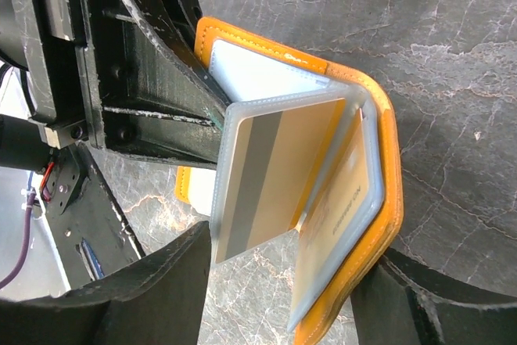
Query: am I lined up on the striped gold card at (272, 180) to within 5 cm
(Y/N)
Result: Y
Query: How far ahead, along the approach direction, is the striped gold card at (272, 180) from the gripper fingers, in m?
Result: Something like 0.007 m.
